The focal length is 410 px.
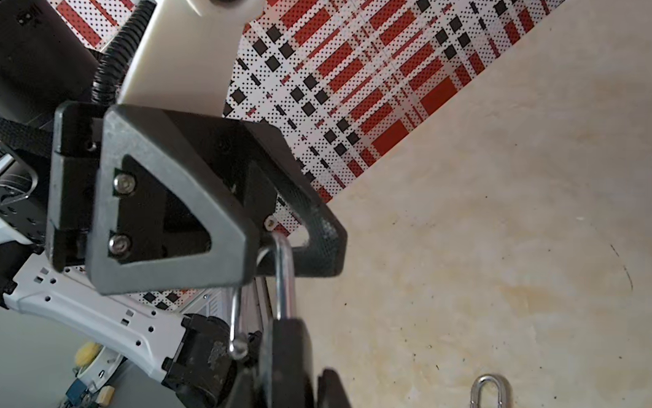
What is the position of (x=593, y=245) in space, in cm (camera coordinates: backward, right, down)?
(-44.3, 25.7, 3.5)

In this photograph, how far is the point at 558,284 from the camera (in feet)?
1.443

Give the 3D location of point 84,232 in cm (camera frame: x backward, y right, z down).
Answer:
(-16.0, -9.9, 1.1)

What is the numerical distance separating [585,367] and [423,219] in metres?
0.252

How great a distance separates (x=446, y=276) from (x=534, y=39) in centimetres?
41.6

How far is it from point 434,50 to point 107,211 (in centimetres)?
71.9

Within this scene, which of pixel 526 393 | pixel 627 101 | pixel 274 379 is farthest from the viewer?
pixel 627 101

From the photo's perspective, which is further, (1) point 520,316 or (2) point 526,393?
(1) point 520,316

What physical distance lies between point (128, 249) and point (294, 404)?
95 mm

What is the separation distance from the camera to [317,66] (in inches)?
27.87

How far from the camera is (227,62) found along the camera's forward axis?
18.3 cm

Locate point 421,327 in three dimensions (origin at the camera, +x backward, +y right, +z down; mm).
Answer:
(-499, 104, 129)

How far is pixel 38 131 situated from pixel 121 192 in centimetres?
9.7

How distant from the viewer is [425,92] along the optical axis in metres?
0.786

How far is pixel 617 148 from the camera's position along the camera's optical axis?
488 millimetres

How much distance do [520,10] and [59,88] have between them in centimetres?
79.5

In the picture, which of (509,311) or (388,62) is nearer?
(509,311)

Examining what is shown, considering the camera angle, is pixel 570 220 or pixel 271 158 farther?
pixel 570 220

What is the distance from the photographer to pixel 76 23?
57.3 centimetres

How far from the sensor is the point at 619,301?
0.401 meters

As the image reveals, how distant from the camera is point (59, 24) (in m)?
0.194

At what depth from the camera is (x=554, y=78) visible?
24.05 inches

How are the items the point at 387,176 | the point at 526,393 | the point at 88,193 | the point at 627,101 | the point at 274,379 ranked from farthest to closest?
the point at 387,176, the point at 627,101, the point at 526,393, the point at 88,193, the point at 274,379
